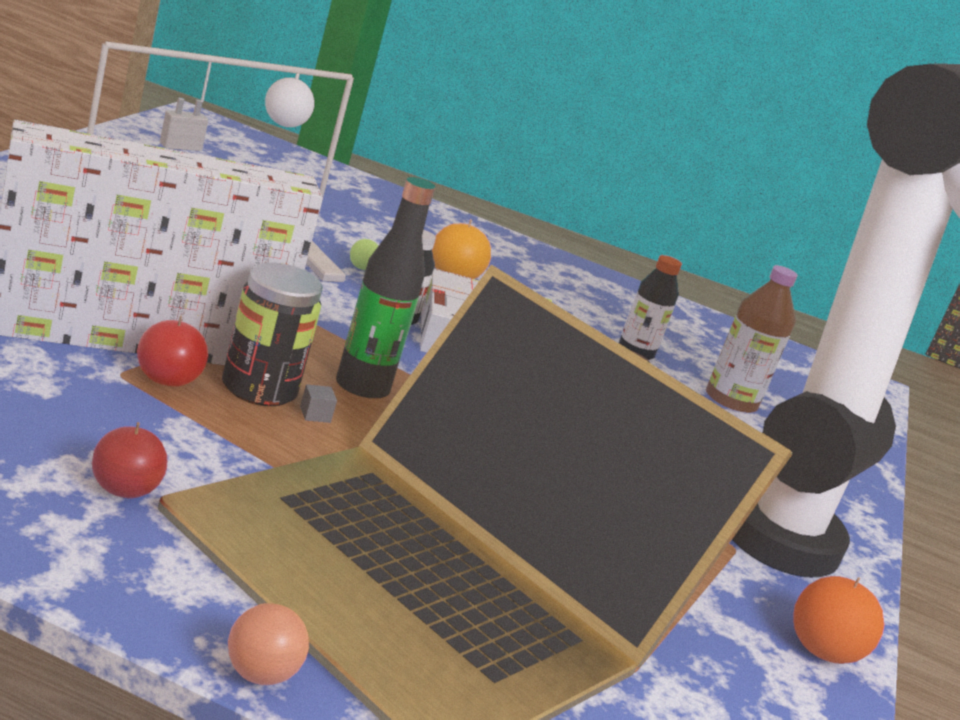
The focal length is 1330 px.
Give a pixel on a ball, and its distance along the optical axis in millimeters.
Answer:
(289, 102), 1537 millimeters

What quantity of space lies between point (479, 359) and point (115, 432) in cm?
34.2

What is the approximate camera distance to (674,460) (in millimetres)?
1127

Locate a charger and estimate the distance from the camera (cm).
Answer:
(184, 128), 150.0 cm

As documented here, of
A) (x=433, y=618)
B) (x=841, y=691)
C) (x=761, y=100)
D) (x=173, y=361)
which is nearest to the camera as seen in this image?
(x=433, y=618)

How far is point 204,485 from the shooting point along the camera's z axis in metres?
1.13

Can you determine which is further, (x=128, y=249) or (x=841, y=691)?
(x=128, y=249)

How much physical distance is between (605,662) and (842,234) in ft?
10.70

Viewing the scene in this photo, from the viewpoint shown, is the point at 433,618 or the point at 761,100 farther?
the point at 761,100

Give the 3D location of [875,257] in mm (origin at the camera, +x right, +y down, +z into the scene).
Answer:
(362, -94, 1214)

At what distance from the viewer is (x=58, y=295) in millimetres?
1273

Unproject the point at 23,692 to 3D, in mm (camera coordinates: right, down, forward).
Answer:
(-615, 448, 1787)

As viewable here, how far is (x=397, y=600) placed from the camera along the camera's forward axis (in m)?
1.06

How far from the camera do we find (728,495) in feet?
3.60

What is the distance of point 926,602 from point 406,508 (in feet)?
6.18

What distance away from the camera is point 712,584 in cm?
124.9

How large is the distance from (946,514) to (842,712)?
2.19 m

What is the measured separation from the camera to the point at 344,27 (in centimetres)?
280.2

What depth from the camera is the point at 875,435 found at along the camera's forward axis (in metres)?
1.28
